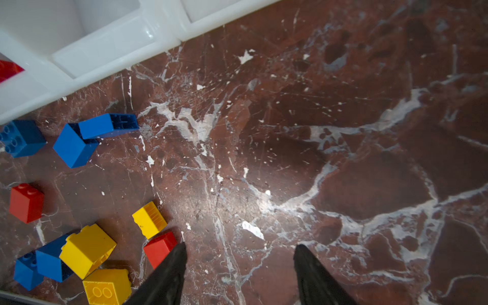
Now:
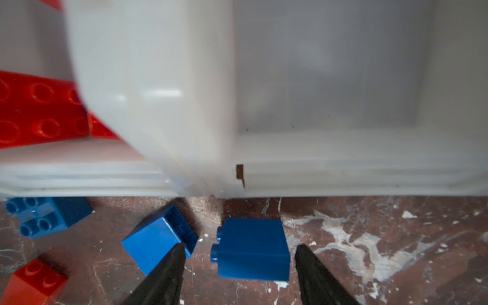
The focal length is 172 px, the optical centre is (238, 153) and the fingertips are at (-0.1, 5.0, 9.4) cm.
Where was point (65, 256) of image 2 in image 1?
[40, 178]
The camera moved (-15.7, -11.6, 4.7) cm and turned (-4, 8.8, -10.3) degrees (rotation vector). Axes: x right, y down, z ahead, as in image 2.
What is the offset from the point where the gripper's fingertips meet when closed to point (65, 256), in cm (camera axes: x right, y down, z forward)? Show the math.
Same point in image 1: (40, 178)
Lens distortion: small
Without the rotation = (40, 178) rotated by (4, -8.8, 10.3) degrees = (-36, 124)
Parallax in y = 124 − 256 = -132 px
Pixels from centre = 124 − 153 = -29 px
Depth = (focal length × move down − pixels from centre × move ahead) / parallax = (172 × (-11.6) − (-29) × 4.7) / (-132) = (-1995.2 − (-136.3)) / (-132) = -1858.9 / (-132) = 14.1 cm
Right of the camera ≈ -14.1 cm
Down from the camera ≈ 7.9 cm
Offset = (right, down, depth) − fingertips = (-14.1, 7.9, 14.1) − (-0.1, 5.0, 9.4) = (-14.0, 2.9, 4.7) cm
Would the fingertips close on that exact spot? no
